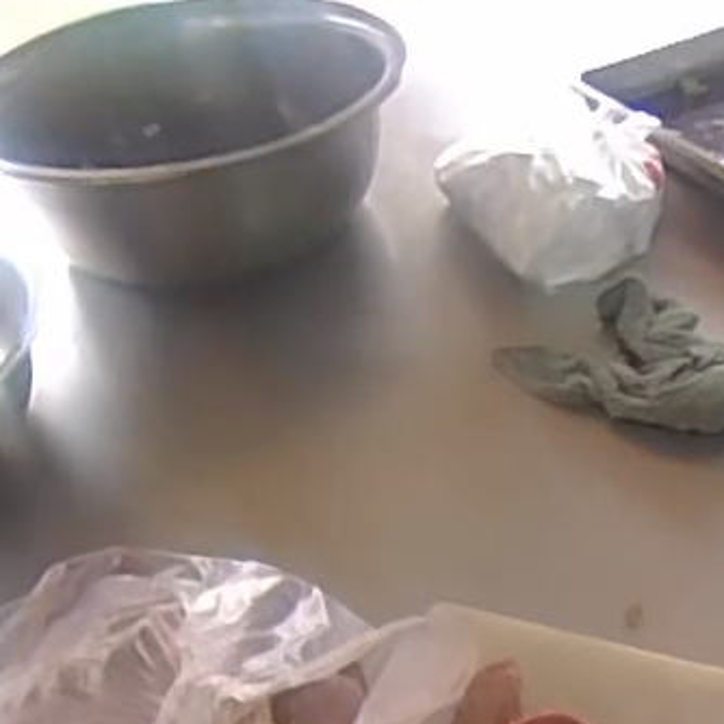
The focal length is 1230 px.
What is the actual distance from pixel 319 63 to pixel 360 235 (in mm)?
209

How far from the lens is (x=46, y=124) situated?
4.262ft

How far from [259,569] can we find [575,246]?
0.507 metres

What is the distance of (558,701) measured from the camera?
2.124 ft

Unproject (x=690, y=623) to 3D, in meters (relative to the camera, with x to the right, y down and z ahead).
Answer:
(0.201, 0.159, 0.722)

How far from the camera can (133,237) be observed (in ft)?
3.788

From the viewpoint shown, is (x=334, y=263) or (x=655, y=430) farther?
(x=334, y=263)

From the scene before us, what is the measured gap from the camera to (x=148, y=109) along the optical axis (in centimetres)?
135.8

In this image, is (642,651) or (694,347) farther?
(694,347)

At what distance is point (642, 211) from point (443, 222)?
0.810ft

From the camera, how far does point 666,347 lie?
0.940m

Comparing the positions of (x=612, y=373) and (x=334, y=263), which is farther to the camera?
(x=334, y=263)

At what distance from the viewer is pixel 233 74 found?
4.480 ft

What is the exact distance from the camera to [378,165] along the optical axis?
51.29 inches

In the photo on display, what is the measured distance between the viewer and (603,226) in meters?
1.058

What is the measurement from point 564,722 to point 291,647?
0.471ft

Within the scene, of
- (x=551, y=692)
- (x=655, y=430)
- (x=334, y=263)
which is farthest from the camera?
(x=334, y=263)

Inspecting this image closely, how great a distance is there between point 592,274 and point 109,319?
45.2cm

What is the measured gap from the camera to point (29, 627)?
0.688 meters

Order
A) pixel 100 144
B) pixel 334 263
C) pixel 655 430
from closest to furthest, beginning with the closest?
1. pixel 655 430
2. pixel 334 263
3. pixel 100 144

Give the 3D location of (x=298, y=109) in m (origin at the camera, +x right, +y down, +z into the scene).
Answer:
(-0.061, -0.257, 1.346)

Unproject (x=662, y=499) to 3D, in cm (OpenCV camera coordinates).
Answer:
(20.6, 9.3, 82.2)

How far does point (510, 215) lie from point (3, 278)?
42.4cm
